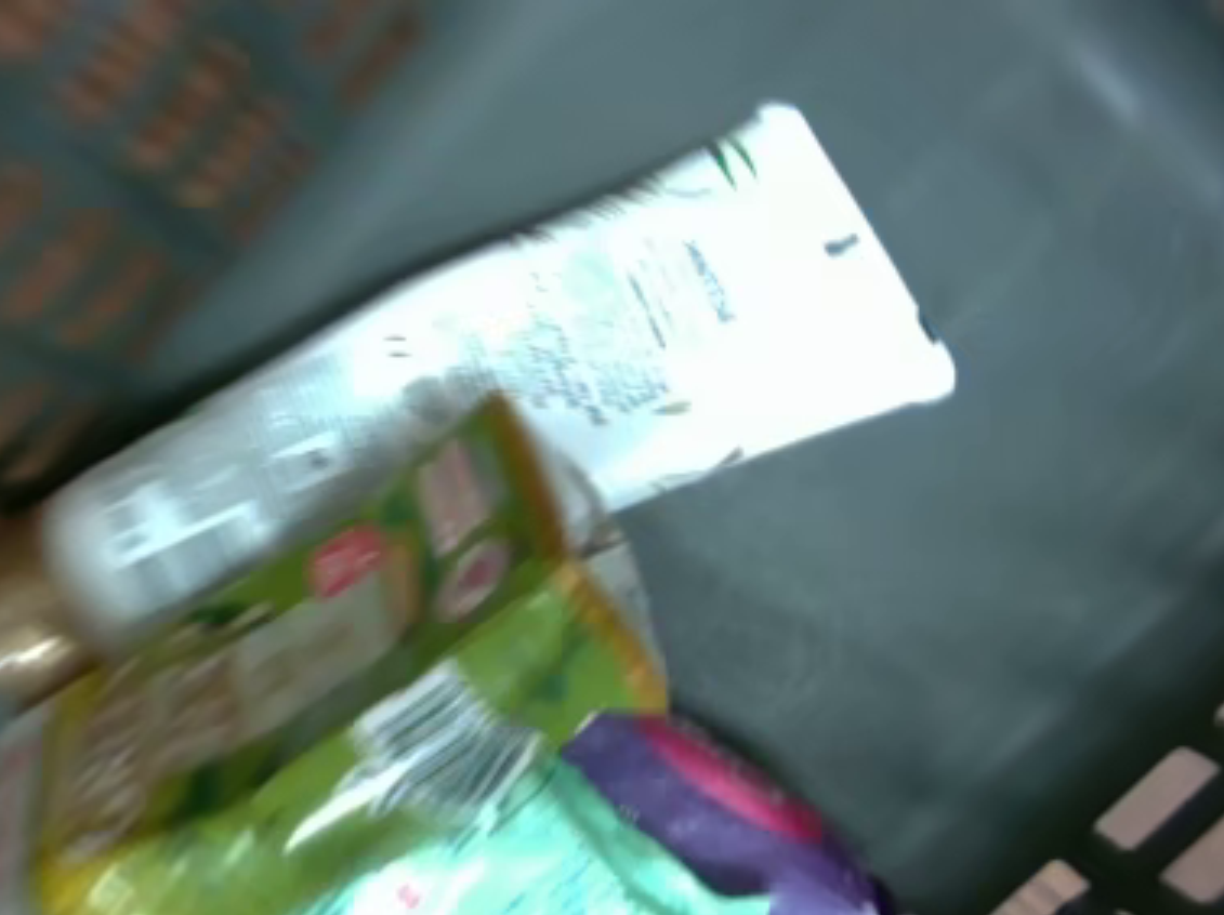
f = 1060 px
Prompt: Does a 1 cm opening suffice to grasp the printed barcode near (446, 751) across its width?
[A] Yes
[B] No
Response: B

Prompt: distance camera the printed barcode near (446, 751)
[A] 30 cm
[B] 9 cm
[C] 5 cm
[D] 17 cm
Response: D

